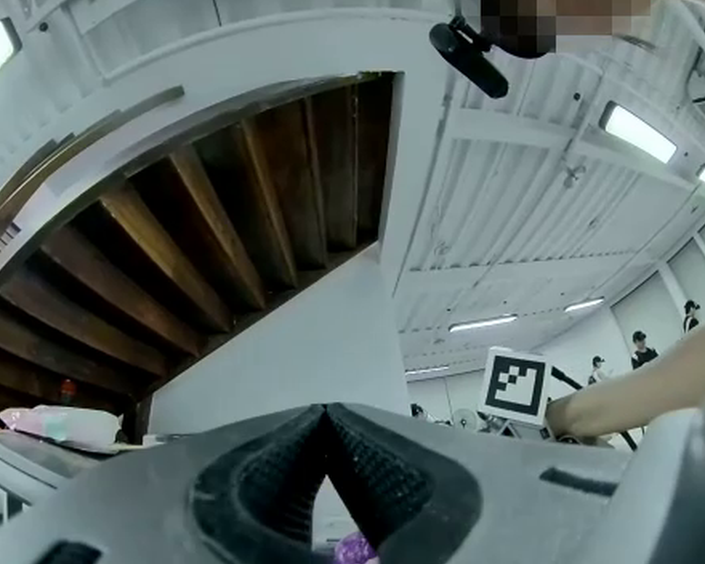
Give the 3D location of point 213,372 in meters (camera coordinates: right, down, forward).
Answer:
(-0.927, 0.622, 1.414)

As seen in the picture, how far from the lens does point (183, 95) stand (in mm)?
753

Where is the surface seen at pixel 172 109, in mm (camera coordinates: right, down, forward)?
(-777, -785, 764)

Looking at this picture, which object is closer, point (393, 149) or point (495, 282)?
point (393, 149)

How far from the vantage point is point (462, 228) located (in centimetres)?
220.5

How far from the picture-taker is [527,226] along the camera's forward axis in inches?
89.95

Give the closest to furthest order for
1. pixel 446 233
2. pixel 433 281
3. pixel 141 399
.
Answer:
1. pixel 141 399
2. pixel 446 233
3. pixel 433 281

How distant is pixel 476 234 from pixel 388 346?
58.86 inches

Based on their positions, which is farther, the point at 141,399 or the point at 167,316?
the point at 141,399

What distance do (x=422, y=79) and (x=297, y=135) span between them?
62.5 cm

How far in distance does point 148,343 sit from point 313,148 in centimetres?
149.3

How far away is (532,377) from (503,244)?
2.802m

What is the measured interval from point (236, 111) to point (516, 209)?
238.6 centimetres

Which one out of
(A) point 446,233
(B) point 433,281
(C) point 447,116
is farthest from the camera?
(B) point 433,281

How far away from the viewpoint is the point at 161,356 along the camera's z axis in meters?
1.287

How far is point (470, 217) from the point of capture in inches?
82.28

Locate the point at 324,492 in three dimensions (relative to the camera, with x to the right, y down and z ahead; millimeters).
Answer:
(-119, 1150, 1060)

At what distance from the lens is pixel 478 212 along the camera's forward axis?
2.051 meters

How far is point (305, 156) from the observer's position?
3.415 feet

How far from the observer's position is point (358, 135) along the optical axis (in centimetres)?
124.8

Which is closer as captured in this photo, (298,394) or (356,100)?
(356,100)

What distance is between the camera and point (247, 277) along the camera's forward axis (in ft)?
4.257

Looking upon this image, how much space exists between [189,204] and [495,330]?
5.577 meters
